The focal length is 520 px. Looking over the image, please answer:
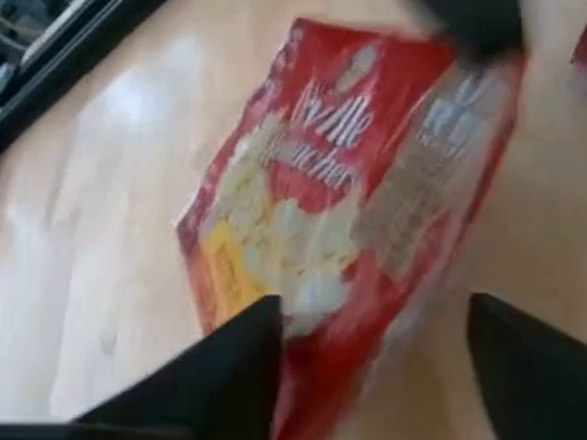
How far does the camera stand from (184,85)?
0.304 metres

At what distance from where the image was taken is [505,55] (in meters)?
0.086

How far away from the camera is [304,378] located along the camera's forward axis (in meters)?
0.106

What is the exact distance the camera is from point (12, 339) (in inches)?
11.84

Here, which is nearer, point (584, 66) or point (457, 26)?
point (457, 26)

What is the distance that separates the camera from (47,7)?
4.296 m

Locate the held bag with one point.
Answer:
(328, 215)

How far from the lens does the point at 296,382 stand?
0.107m

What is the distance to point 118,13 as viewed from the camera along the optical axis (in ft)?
1.310

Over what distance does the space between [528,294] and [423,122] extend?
55 mm

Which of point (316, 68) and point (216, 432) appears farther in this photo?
point (316, 68)

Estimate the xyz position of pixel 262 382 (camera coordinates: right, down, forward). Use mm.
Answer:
(-5, 26, 84)

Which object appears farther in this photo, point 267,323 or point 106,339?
point 106,339

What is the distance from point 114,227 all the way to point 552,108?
22.0 centimetres

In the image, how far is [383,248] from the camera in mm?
102

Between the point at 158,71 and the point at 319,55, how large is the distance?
0.229 meters

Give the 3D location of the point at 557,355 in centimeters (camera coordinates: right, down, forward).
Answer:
(3.8, 2.0, 7.2)

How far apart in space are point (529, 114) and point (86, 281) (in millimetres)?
226
